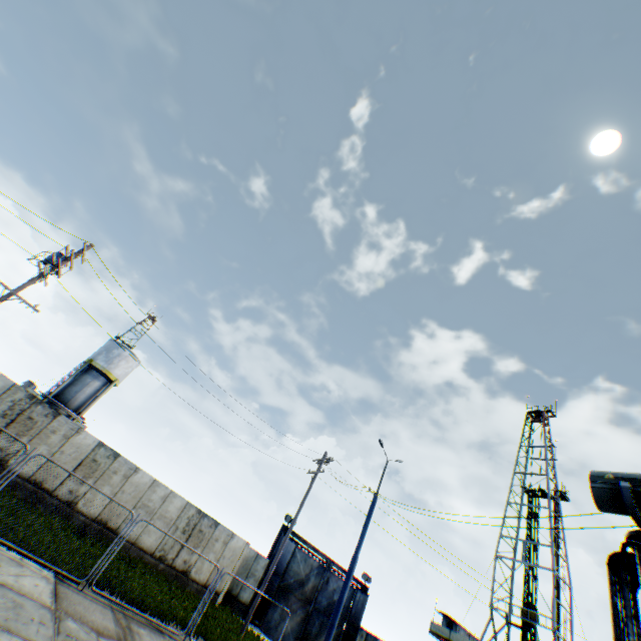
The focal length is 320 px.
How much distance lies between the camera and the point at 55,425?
1641cm

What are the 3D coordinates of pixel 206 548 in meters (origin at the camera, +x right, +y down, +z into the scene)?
(-6.77, 13.56, 19.08)

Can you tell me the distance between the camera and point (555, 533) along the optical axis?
3481cm

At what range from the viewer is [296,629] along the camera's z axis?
954 inches

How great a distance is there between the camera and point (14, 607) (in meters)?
6.50

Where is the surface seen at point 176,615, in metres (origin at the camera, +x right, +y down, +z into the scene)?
(-5.72, 11.75, 12.77)

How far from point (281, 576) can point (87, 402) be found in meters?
24.5

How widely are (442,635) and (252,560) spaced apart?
2228cm

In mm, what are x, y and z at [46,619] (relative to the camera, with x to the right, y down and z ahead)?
(-5829, 6362, 6820)

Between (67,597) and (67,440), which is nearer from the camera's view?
(67,597)

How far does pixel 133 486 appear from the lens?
1772 centimetres

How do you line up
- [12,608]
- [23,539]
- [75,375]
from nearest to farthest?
[12,608] → [23,539] → [75,375]

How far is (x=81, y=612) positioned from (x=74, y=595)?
1.00m

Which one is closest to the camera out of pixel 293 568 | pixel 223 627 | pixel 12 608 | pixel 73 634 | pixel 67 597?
pixel 12 608

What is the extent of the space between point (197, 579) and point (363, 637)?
18.4 m

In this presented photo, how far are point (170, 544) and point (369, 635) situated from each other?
21.1m

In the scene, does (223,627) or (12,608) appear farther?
(223,627)

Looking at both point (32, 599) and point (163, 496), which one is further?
point (163, 496)

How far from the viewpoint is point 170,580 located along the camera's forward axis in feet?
55.8

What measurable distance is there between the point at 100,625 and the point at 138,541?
10879 mm

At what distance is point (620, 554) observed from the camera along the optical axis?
621cm

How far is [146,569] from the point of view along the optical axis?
629 inches

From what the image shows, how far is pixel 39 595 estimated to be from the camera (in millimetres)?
7602
